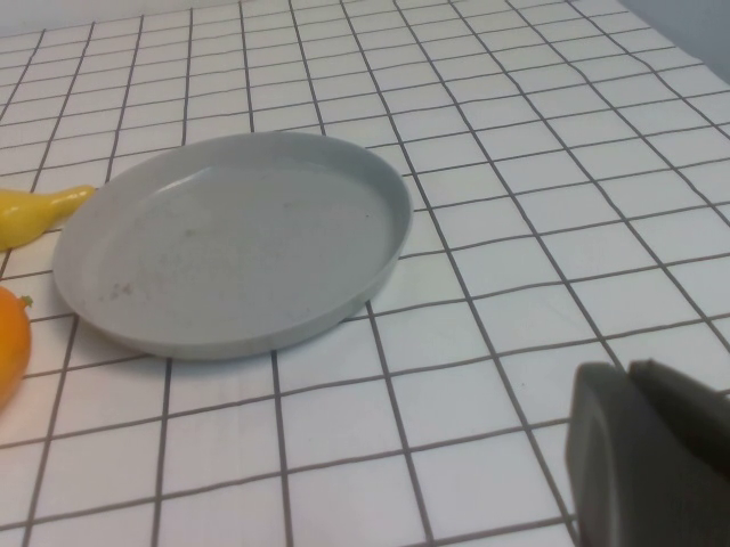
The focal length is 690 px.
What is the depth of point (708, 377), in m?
0.306
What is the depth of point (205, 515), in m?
0.269
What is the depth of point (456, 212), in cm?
42.0
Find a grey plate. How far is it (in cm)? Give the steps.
Position in the image: (232, 245)
Endpoints: (56, 282), (411, 211)
Size in pixels = √((411 − 56)² + (282 − 211)²) = 362 px
Physical size ≈ 19.3 cm
Depth = focal length × physical size ÷ size in pixels = 690 × 19.3 ÷ 362 = 36.8 cm
